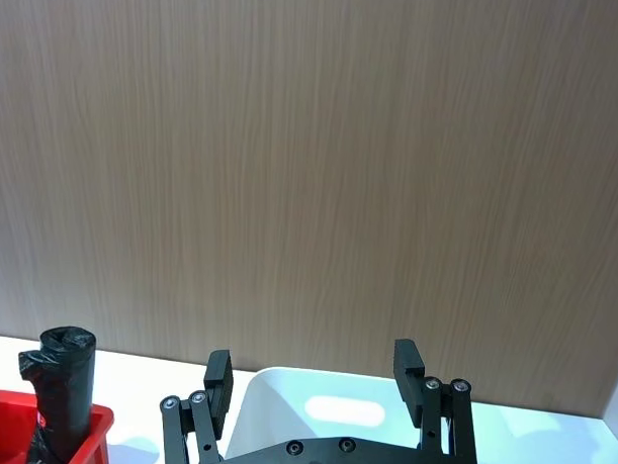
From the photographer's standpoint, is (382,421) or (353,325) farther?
(353,325)

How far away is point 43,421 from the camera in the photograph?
1.096ft

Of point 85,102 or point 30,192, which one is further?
point 30,192

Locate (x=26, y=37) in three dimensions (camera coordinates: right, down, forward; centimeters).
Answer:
(-30.7, -21.2, 42.6)

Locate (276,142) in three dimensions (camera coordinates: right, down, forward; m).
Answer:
(-0.035, -0.098, 0.436)

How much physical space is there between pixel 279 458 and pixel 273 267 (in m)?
0.389

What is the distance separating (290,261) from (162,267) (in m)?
0.169

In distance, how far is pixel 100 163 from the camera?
18.43 inches

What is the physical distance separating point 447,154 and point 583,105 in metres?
0.131

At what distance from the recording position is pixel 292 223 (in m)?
0.467

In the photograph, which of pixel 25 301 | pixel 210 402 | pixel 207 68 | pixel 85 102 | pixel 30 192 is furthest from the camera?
pixel 25 301

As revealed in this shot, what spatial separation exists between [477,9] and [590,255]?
286 mm

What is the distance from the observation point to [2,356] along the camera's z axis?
54.3 cm

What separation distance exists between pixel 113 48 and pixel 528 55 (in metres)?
0.419

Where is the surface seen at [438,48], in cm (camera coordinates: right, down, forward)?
(12.5, -17.8, 38.3)

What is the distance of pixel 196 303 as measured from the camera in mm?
524

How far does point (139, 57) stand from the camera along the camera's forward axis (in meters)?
0.420

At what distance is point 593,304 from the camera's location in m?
0.457

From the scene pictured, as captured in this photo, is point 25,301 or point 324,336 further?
point 25,301

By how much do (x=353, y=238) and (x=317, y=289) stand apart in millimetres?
83

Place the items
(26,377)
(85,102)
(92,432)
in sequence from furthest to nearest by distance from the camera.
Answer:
1. (85,102)
2. (92,432)
3. (26,377)

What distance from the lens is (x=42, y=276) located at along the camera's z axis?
53.7 centimetres

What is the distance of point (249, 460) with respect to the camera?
10.5cm
